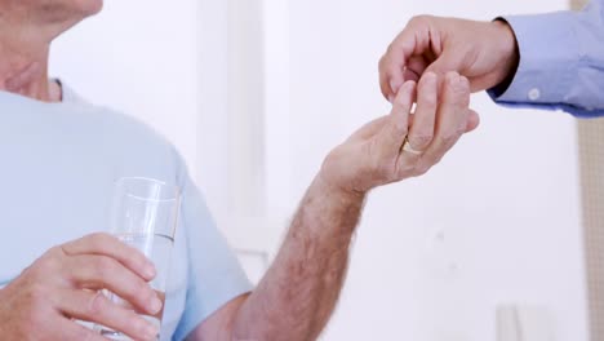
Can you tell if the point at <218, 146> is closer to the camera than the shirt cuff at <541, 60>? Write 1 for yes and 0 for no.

0

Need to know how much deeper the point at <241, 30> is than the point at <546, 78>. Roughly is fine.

0.40 metres

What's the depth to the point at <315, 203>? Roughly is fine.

1.18 metres

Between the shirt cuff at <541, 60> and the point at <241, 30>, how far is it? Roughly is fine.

0.53 metres

